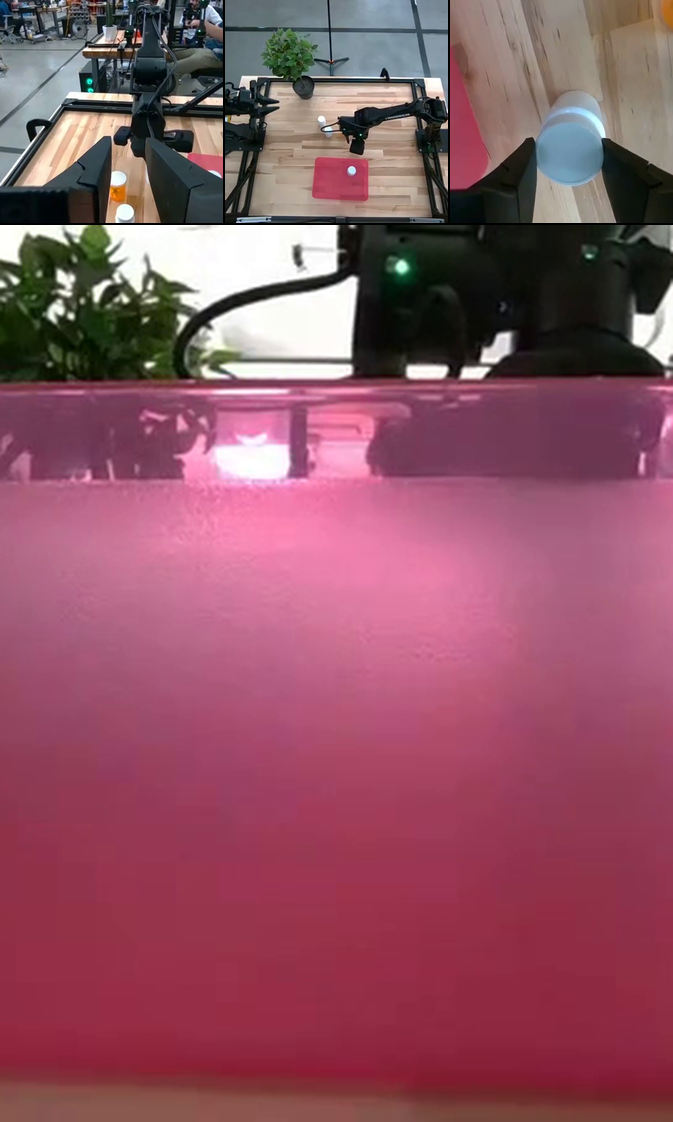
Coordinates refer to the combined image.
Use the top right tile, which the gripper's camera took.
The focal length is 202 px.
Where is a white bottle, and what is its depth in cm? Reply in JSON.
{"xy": [571, 145], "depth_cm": 9.8}
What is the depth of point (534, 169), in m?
0.09
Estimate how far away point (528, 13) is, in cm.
15.0
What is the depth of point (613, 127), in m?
0.16
